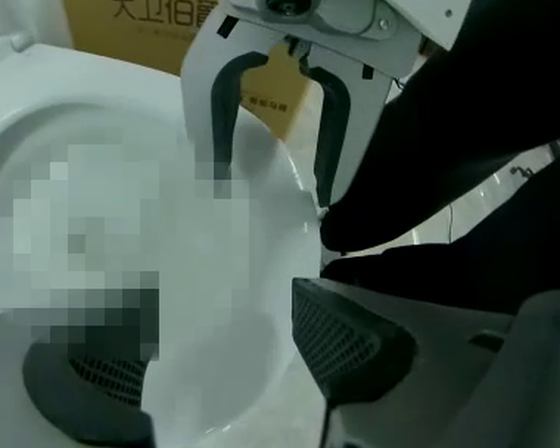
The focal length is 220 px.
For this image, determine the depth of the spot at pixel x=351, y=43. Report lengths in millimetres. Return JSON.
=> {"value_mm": 105}
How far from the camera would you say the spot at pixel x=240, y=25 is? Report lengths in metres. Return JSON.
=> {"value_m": 0.095}
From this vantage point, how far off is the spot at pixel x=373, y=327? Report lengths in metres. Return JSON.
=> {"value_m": 0.049}
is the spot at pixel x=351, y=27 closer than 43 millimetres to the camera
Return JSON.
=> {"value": false}
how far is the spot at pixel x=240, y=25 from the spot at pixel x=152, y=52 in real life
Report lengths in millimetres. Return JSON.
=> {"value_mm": 596}
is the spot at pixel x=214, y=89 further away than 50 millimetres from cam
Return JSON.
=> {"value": true}
